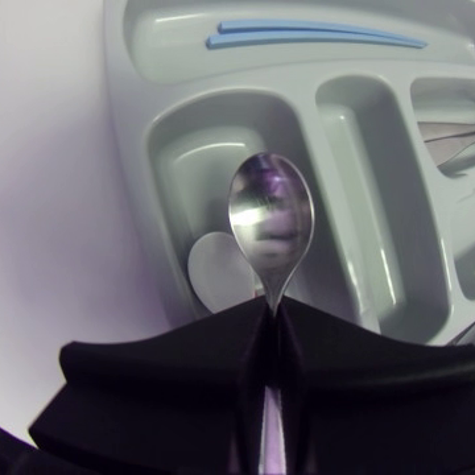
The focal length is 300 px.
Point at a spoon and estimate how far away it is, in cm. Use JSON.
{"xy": [272, 235], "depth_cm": 9.5}
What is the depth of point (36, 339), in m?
0.100
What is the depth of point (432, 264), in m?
0.128
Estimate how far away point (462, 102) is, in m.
0.192
